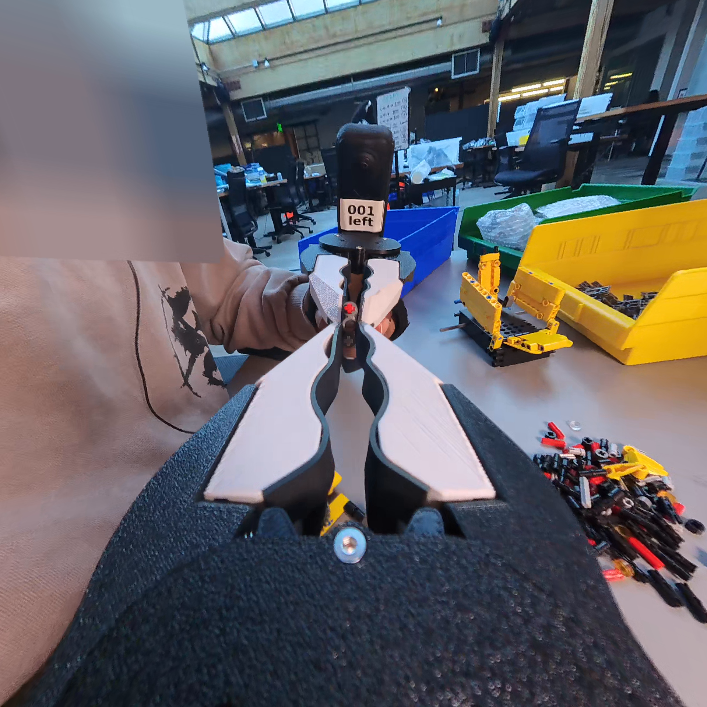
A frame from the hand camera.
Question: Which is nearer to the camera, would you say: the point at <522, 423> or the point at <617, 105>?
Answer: The point at <522, 423> is nearer.

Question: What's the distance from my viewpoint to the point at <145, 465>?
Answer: It's 22 centimeters away.

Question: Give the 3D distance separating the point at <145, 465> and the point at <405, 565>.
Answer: That's roughly 24 centimeters.

